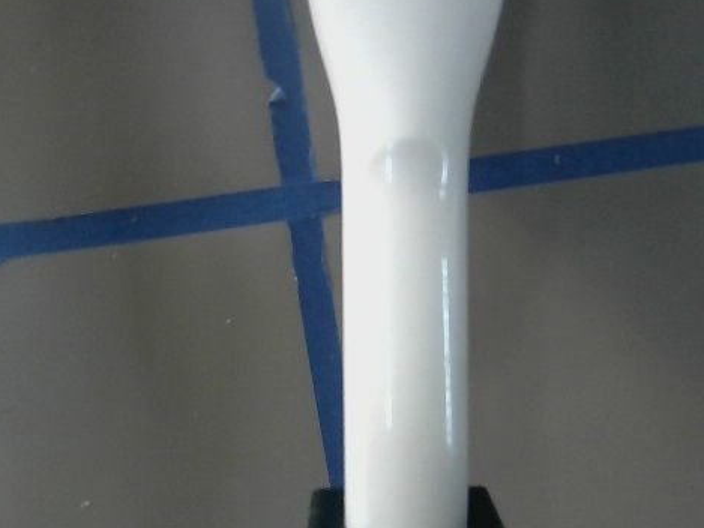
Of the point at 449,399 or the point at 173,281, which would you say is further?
the point at 173,281

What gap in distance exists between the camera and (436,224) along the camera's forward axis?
127 millimetres

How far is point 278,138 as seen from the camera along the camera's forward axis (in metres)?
0.186

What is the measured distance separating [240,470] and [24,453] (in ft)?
0.218

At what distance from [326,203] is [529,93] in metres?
0.062

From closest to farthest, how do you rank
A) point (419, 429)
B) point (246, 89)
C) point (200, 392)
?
point (419, 429), point (246, 89), point (200, 392)

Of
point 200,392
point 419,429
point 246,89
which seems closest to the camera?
point 419,429

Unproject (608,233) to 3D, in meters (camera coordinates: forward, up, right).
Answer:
(0.200, 0.009, 0.074)

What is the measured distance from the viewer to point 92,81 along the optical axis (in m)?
0.179

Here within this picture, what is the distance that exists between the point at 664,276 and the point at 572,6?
0.083 metres

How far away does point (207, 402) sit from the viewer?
0.693 ft

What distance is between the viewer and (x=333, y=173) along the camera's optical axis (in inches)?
7.49

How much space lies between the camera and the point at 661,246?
202 millimetres

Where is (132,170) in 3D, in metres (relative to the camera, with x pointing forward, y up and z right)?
(0.187, 0.025, -0.059)

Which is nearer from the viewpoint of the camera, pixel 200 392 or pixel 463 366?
pixel 463 366

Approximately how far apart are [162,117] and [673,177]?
0.141 metres

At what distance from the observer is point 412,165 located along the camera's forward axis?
0.413 ft

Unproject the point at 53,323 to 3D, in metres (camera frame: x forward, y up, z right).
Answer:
(0.200, -0.017, -0.086)

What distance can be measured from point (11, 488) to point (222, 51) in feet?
0.495

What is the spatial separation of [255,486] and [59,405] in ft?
0.215

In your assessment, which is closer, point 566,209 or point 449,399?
point 449,399

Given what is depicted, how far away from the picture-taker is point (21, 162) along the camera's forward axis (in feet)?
0.607

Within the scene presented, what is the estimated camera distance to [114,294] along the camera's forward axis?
0.198 meters
